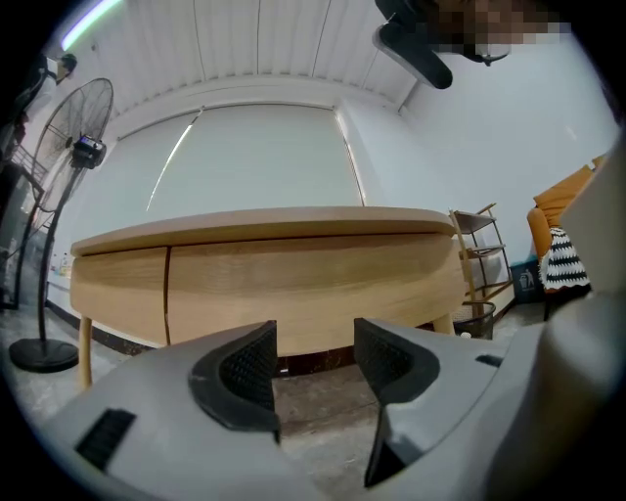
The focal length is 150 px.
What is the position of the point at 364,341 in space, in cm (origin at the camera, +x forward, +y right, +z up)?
(8.1, 3.1, -5.8)

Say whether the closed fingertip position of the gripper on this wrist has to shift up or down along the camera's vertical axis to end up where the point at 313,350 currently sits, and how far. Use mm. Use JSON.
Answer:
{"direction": "down", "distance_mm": 47}

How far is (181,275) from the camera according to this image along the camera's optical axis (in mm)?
128

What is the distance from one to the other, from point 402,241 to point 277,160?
1.247 metres

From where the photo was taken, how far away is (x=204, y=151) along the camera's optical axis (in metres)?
1.012

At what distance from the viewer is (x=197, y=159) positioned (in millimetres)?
975

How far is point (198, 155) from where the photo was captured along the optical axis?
988 millimetres

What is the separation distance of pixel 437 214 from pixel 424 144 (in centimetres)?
221.4

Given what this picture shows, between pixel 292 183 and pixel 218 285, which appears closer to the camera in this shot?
pixel 218 285

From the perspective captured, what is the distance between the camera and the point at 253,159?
3.489ft

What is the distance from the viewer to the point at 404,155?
119.0 centimetres

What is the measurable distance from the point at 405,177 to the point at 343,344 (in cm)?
138.3

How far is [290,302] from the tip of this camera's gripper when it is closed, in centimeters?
4.2

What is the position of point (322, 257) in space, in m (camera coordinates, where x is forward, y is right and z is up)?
(0.152, 0.008, -0.009)

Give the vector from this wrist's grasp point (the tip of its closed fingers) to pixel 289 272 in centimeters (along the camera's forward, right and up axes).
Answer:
(3.4, -3.3, 3.0)

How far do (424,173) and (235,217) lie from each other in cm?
172.2

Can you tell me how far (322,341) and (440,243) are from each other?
0.209m

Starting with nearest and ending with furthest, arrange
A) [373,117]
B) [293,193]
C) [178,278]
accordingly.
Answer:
[178,278]
[293,193]
[373,117]

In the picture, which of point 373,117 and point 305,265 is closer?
point 305,265

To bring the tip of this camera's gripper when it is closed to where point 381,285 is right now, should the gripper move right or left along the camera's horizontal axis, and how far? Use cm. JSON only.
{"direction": "right", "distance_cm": 6.7}

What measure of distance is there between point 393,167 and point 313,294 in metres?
1.356

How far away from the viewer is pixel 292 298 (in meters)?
0.139

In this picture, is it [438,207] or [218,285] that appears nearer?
[218,285]

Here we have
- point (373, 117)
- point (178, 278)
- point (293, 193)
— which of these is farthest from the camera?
point (373, 117)

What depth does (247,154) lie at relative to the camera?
107.1 cm

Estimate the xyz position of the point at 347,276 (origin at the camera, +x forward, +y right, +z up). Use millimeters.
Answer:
(150, 35, -28)

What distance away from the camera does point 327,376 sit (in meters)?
0.514
